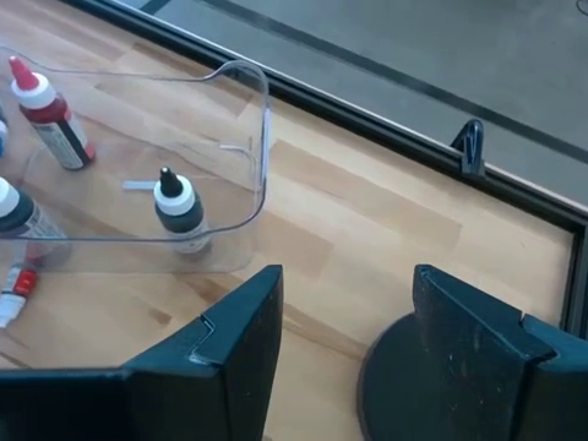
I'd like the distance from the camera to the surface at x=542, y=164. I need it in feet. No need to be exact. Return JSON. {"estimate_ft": 5}
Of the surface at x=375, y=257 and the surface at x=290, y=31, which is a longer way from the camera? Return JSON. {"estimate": "surface at x=290, y=31"}
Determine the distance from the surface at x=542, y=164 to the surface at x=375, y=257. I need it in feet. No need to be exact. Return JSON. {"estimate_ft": 5}
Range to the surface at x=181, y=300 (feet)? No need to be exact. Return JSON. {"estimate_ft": 1}
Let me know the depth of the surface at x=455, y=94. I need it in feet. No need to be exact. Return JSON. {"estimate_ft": 6}
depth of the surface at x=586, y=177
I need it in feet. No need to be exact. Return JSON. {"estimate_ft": 5}
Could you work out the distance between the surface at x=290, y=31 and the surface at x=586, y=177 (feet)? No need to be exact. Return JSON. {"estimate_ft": 5}
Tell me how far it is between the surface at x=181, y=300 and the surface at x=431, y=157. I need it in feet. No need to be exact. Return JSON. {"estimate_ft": 1}
